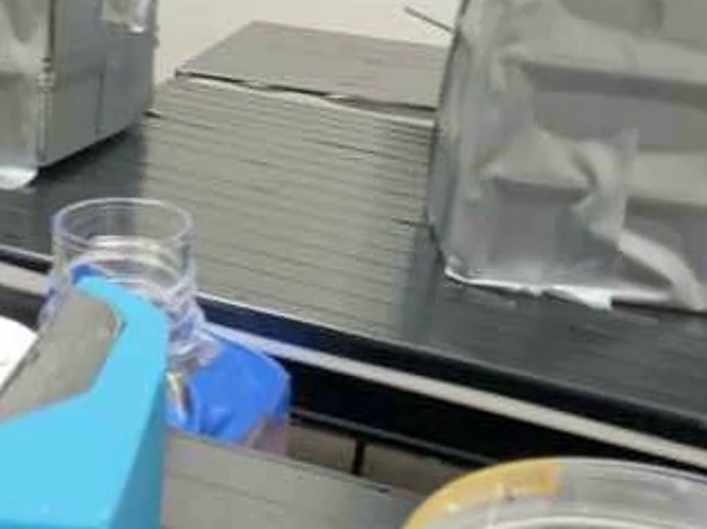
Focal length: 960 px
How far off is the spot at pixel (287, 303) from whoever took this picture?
Approximately 28.1 cm.

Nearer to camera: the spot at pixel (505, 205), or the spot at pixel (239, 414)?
The spot at pixel (239, 414).

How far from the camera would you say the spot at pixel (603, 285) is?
Approximately 32.0 cm.

